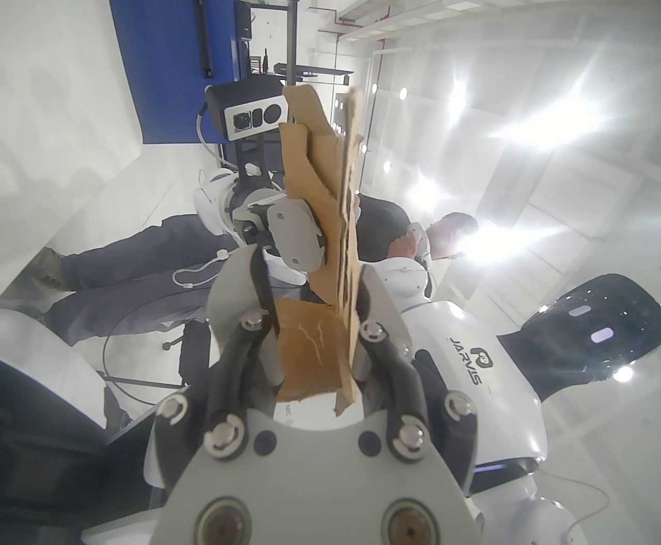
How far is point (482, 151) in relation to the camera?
13.939 ft

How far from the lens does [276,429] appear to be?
0.202 ft

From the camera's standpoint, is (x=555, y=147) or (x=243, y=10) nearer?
(x=243, y=10)

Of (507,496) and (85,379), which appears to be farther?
(85,379)

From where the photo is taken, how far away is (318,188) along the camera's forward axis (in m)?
0.159

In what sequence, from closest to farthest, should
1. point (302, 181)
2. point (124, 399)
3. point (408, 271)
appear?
point (302, 181) → point (408, 271) → point (124, 399)

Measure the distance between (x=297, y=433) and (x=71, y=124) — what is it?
0.448 m

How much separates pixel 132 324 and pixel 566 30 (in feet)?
19.099

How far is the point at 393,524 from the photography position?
46mm

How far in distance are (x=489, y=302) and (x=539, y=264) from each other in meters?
1.100

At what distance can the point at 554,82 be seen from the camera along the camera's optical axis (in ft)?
10.486

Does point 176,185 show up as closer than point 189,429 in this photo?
No

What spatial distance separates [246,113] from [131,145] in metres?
0.380

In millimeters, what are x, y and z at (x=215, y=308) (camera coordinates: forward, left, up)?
(100, 43, -15)

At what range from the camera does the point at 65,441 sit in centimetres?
52.5

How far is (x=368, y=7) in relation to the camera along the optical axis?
16.932 ft

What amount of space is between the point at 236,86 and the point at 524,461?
1.824 ft

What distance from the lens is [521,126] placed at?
3669 mm

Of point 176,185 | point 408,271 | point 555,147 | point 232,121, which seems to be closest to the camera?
point 232,121

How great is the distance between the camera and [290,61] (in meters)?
1.538

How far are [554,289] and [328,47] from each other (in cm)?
673.1

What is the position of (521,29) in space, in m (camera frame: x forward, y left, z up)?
(3.393, -3.137, 3.790)

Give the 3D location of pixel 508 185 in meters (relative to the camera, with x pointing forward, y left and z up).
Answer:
(3.958, -3.098, 1.443)
